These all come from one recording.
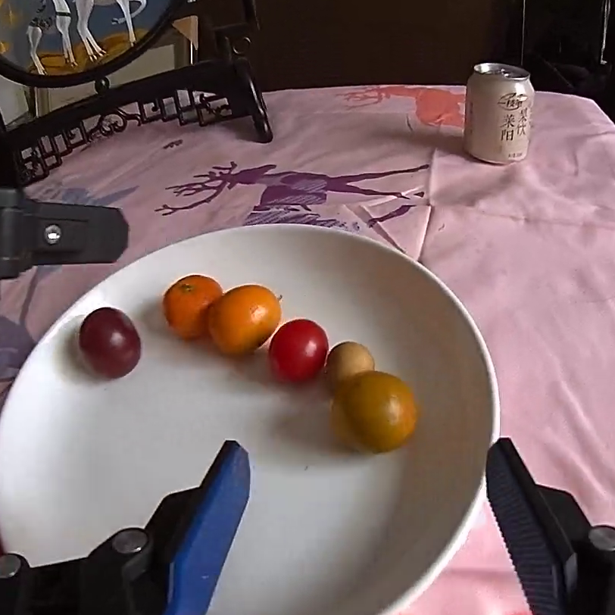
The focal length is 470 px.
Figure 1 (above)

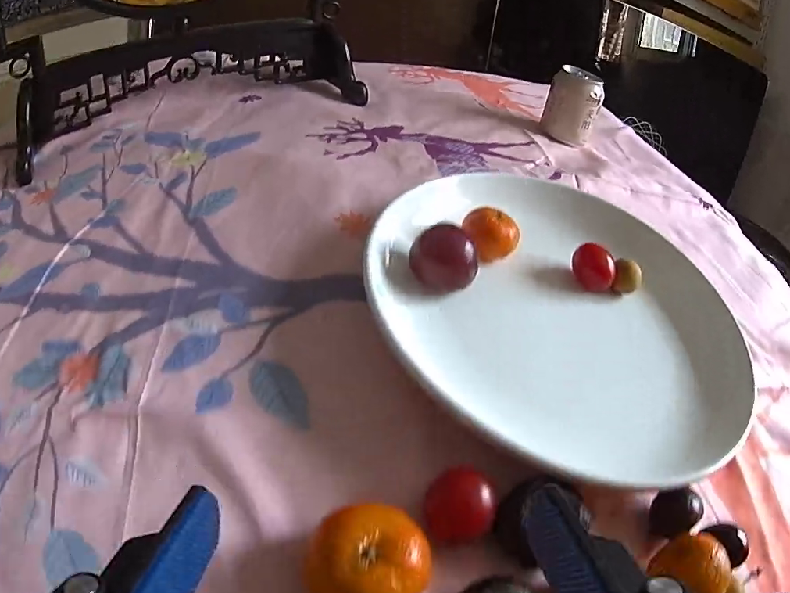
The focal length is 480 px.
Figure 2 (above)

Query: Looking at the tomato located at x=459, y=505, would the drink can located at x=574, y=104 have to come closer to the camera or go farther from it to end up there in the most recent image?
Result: closer
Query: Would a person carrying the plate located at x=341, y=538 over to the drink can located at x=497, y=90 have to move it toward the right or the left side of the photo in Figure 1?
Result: right
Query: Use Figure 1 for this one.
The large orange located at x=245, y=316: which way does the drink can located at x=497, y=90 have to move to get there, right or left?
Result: left
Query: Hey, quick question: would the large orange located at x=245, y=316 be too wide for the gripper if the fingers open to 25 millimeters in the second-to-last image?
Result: yes
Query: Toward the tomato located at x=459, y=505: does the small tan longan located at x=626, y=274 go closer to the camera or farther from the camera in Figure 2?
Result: closer
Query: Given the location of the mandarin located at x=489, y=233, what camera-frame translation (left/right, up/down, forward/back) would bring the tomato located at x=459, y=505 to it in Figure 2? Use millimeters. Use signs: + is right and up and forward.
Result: [+40, +136, +111]
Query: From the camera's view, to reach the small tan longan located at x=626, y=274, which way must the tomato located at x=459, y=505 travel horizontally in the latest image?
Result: right
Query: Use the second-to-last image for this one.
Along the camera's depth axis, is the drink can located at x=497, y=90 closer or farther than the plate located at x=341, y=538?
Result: farther
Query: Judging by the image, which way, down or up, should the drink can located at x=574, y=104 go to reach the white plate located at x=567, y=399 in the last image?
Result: down
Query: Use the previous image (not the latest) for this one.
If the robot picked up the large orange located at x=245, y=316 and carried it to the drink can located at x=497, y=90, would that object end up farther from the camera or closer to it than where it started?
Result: farther
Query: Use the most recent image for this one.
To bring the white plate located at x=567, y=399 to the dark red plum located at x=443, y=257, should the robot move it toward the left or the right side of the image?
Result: left
